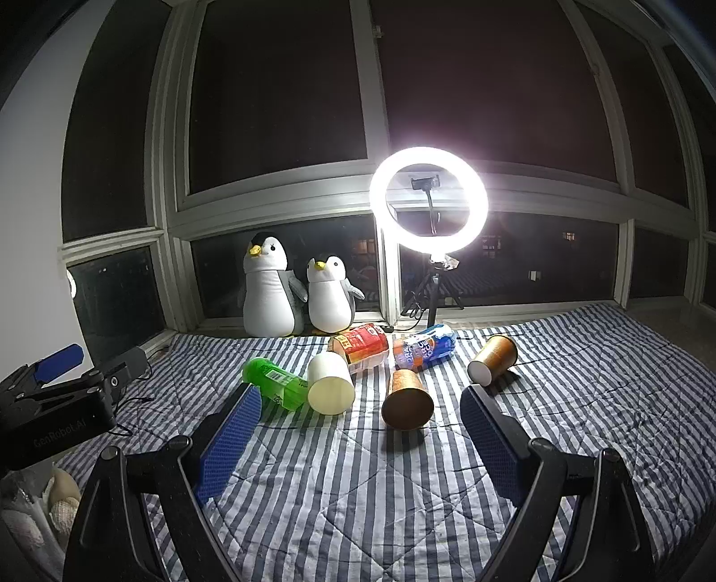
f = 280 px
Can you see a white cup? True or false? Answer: True.
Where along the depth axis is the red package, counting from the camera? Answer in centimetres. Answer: 51.2
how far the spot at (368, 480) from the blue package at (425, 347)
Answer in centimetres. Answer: 29.2
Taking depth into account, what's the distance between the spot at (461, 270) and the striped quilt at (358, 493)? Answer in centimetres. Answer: 68.9
